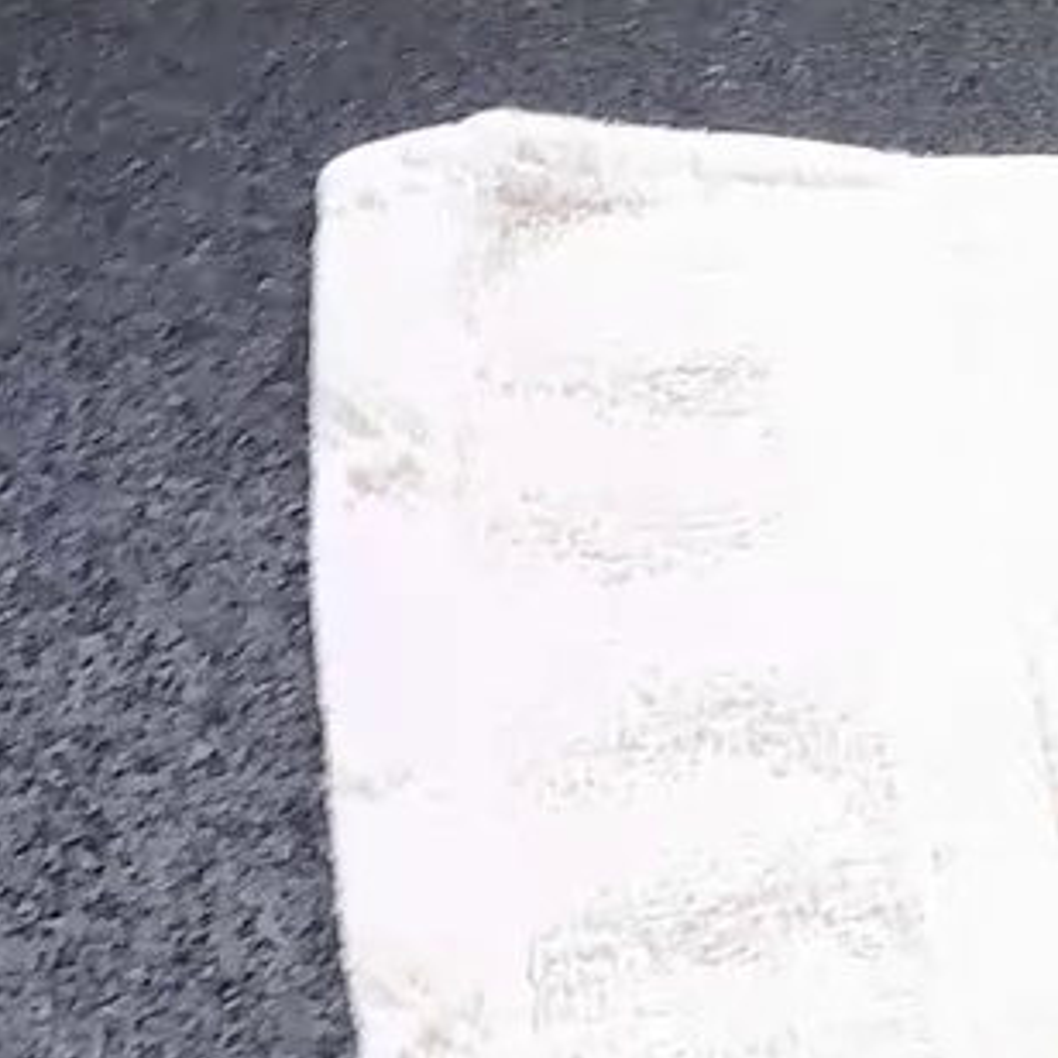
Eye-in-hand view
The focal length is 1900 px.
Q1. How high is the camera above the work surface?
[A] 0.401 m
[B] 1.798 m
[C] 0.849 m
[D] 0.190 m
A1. D

